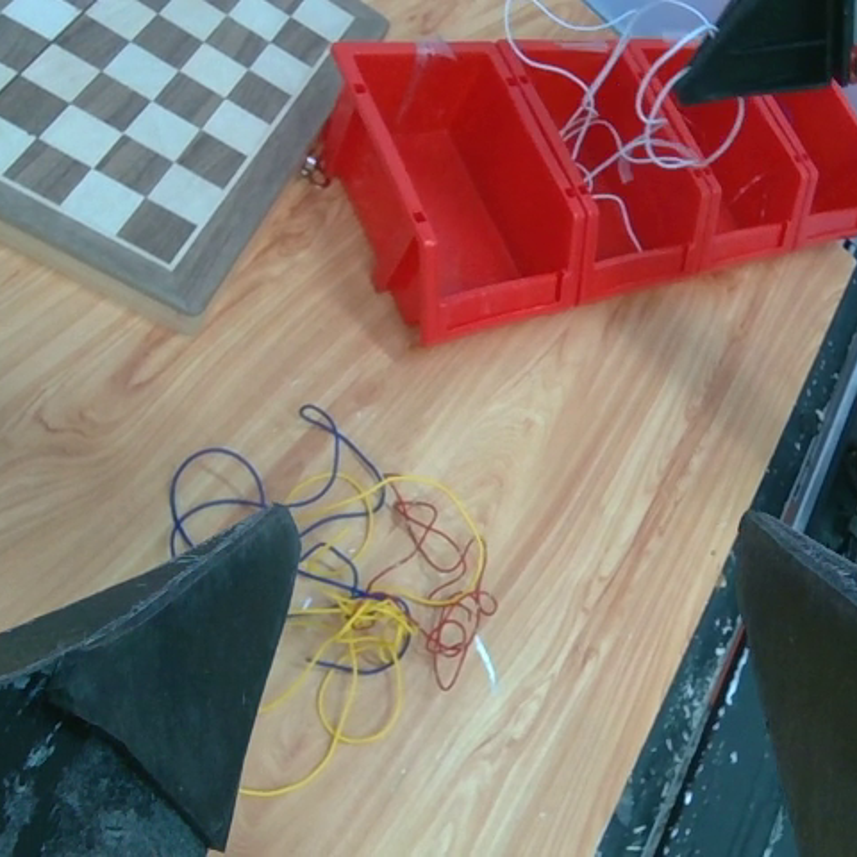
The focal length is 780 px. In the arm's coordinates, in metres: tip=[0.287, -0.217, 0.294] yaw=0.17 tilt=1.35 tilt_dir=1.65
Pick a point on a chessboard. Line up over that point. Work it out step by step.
Chessboard: pixel (97, 124)
Going straight down, the gripper lands at: (289, 694)
Gap right in the image ≈ -0.149 m
Gap up in the image ≈ 0.288 m
Image right, in the arm's axes = (cos(yaw), sin(yaw)) = (cos(0.17), sin(0.17)) = (0.986, 0.169)
Image up, in the arm's axes = (-sin(yaw), cos(yaw)) = (-0.169, 0.986)
Move = gap right · image right + gap up · image up = -0.149 · (0.986, 0.169) + 0.288 · (-0.169, 0.986) = (-0.196, 0.259) m
Goal = tip + move = (0.287, -0.217) + (-0.196, 0.259) = (0.091, 0.042) m
Distance to move = √((-0.196)² + 0.259²) = 0.325 m
Lined up before the move (within 0.02 m)? 0.325 ≥ 0.02, so no
